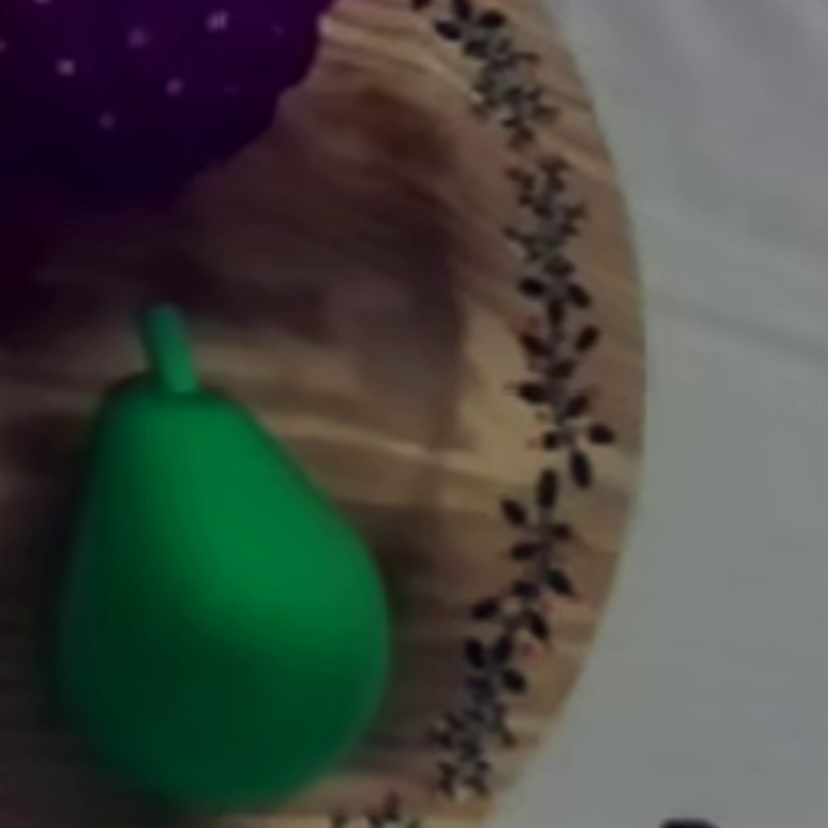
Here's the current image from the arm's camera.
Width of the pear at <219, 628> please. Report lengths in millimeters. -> roughly 59 millimeters
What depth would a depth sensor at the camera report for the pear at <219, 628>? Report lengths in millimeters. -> roughly 210 millimeters
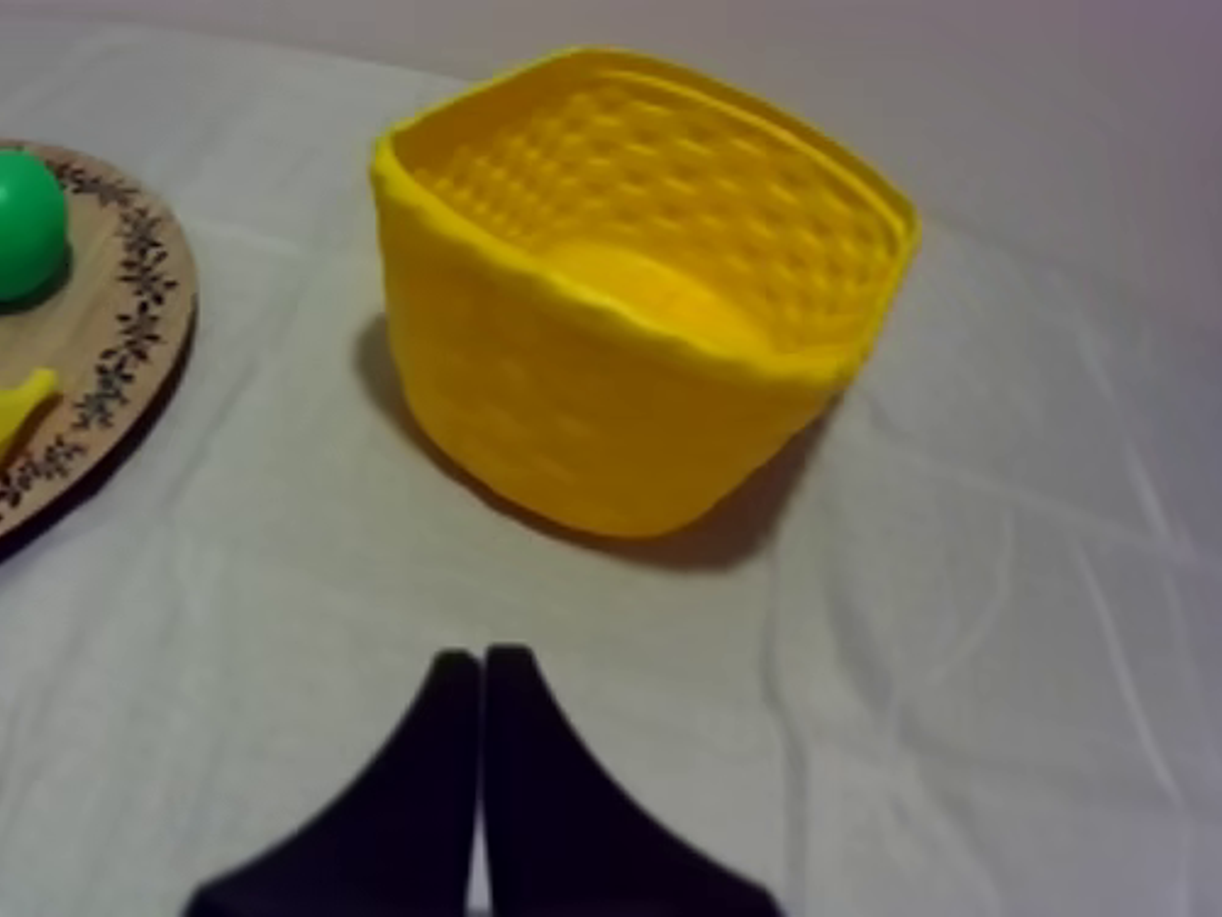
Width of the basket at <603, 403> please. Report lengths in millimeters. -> roughly 161 millimeters
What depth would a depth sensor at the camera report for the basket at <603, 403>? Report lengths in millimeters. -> roughly 287 millimeters
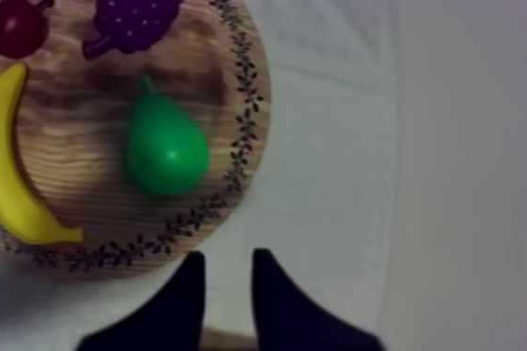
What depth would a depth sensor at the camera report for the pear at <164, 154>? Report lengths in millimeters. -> roughly 244 millimeters
